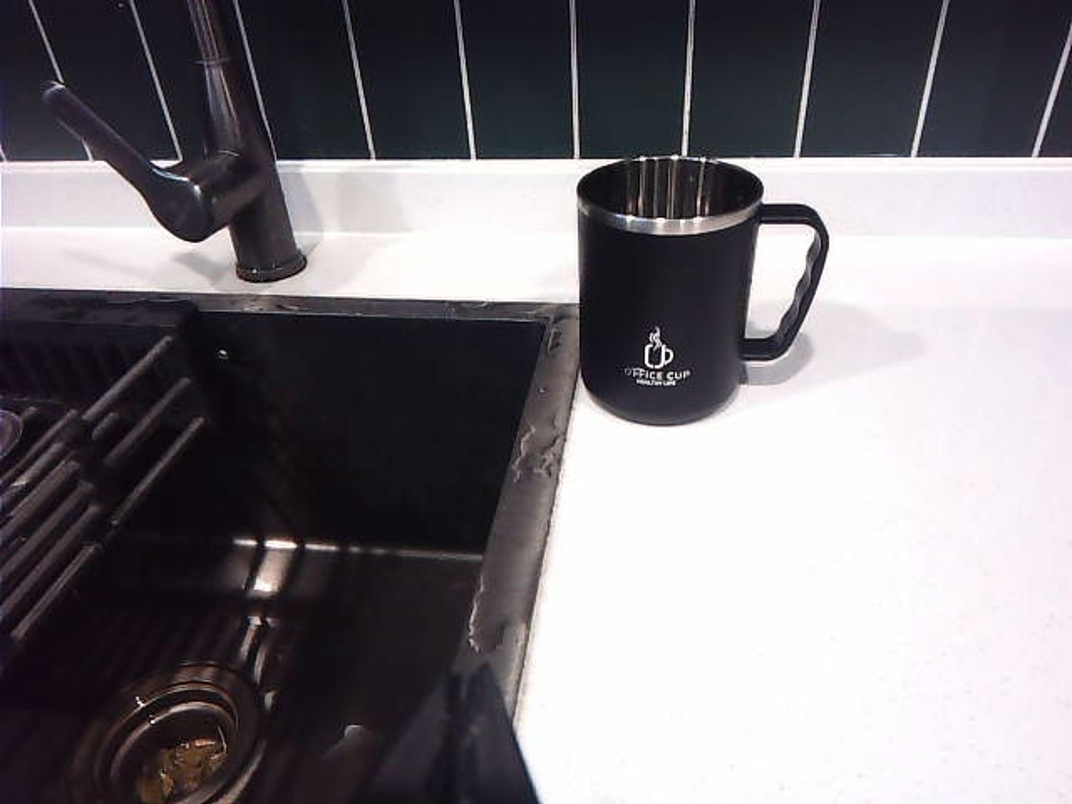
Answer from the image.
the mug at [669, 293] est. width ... 11.2 centimeters.
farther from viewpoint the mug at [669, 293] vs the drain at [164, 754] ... The drain.
